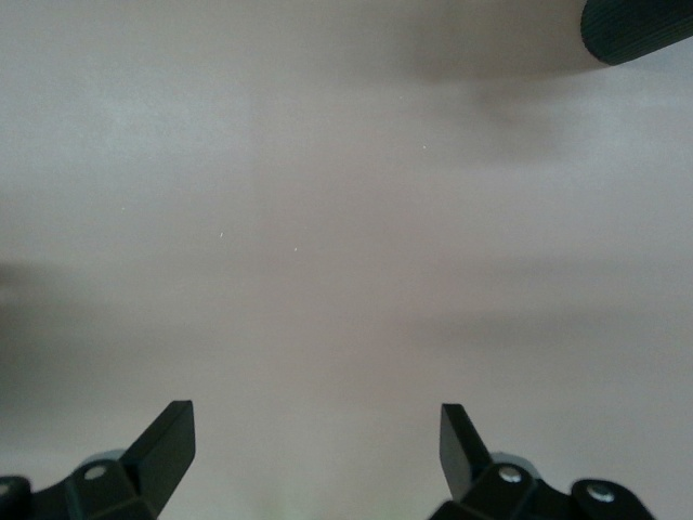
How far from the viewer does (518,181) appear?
53.1 centimetres

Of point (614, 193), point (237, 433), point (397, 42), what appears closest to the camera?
point (397, 42)

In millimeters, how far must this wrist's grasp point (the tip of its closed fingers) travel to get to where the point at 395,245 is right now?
399

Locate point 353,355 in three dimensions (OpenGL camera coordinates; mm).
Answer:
(6, -130, -578)

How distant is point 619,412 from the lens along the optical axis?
1.948 ft

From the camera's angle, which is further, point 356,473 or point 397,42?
point 356,473

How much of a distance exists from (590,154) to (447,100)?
19.4 cm

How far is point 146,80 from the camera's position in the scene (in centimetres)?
50.7

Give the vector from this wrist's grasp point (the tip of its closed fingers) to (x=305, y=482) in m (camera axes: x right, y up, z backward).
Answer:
(-0.054, -0.268, -0.455)

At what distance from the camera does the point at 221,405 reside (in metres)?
0.594

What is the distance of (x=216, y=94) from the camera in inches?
20.10

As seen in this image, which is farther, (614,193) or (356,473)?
(356,473)

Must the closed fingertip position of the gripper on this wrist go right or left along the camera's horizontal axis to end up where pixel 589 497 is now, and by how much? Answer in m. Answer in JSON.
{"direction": "right", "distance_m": 0.066}

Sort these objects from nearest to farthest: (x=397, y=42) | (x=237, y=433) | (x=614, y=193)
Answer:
(x=397, y=42), (x=614, y=193), (x=237, y=433)

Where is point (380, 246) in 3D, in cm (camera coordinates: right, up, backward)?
(4.1, 2.0, -54.8)

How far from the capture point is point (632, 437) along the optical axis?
0.601m

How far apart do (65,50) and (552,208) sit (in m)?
0.634

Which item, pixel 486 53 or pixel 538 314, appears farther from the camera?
pixel 538 314

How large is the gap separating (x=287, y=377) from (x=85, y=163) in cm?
38.5

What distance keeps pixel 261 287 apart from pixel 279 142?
0.189 meters

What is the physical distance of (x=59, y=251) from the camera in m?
0.550

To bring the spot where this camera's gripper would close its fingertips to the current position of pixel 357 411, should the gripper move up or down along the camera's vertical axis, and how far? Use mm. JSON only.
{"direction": "down", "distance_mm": 153}

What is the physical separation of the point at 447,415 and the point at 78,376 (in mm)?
620

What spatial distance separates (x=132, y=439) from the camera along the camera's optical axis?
0.605m

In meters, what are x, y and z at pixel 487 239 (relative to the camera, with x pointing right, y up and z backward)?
(0.181, 0.028, -0.546)

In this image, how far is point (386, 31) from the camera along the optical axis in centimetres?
49.6

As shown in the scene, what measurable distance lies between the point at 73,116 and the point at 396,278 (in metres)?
0.456
